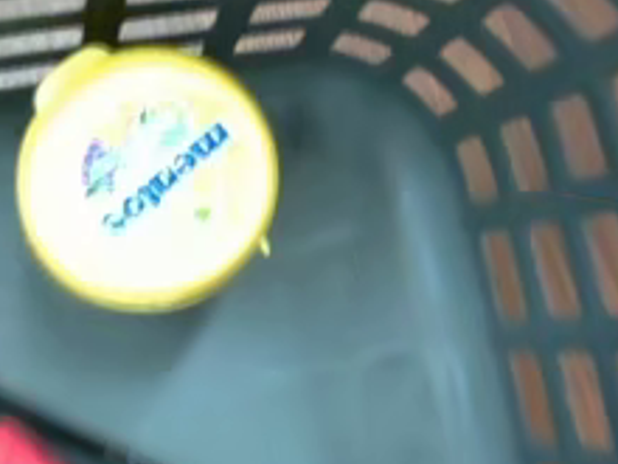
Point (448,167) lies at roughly twenty-nine centimetres from the camera.
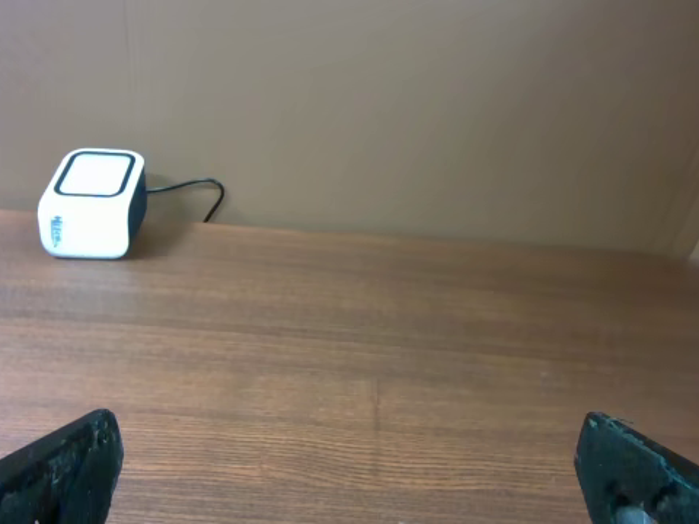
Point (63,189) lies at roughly fifty centimetres from the camera.
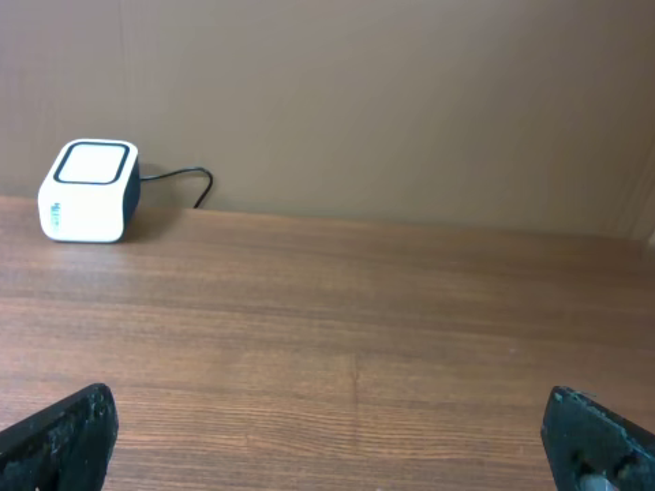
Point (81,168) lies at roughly fifty-one centimetres from the camera.
